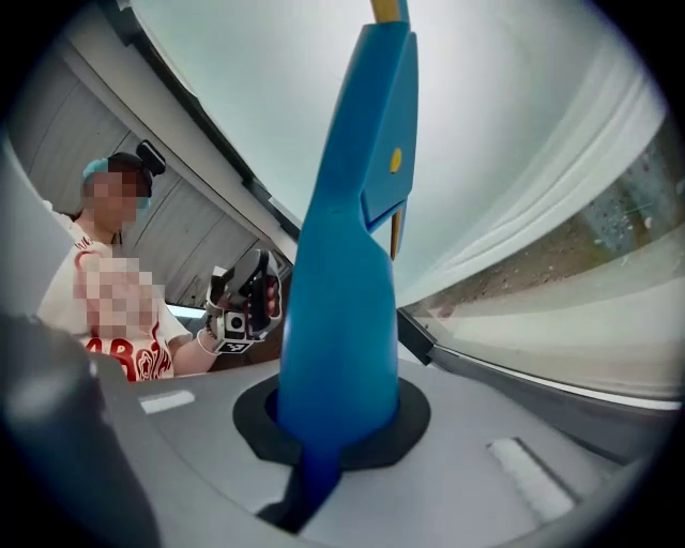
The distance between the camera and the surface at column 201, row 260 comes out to 1.86 m.
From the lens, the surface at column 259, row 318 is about 0.23 m away.
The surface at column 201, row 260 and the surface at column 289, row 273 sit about 1.56 m from each other.
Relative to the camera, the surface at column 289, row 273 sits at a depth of 3.08 m.
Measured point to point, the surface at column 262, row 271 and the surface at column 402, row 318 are 0.82 m apart.
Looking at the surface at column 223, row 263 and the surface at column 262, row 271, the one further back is the surface at column 223, row 263.
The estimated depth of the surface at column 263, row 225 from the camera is 2.03 m.
